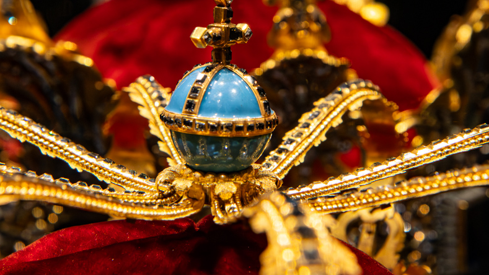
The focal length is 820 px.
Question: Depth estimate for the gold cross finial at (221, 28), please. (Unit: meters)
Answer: 0.254 m.

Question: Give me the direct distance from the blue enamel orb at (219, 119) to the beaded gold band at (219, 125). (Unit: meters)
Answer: 0.002 m.

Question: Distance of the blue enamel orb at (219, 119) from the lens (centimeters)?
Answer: 24.5 cm.

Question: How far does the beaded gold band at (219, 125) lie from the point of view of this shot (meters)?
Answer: 0.244 m.

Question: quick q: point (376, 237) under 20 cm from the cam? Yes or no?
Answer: No.

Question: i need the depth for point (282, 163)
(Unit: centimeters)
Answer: 27.8 cm.

